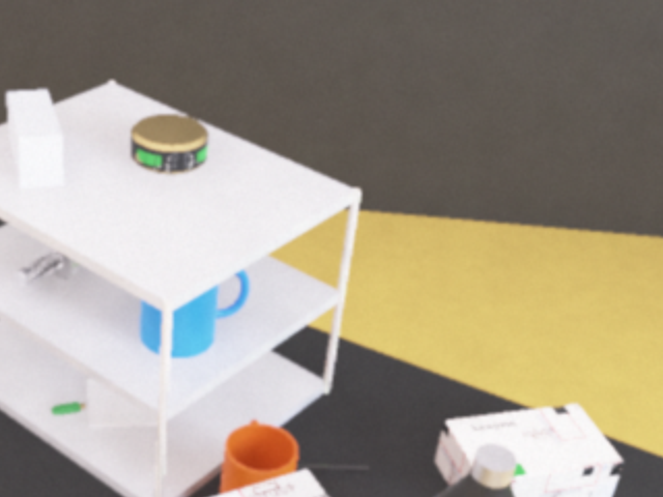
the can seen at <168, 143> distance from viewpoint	118 centimeters
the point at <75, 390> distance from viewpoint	128 centimeters
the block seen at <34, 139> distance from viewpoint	111 centimeters
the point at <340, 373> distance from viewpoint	139 centimeters
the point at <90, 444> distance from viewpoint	120 centimeters
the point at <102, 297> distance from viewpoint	121 centimeters
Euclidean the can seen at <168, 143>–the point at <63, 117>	18 centimeters
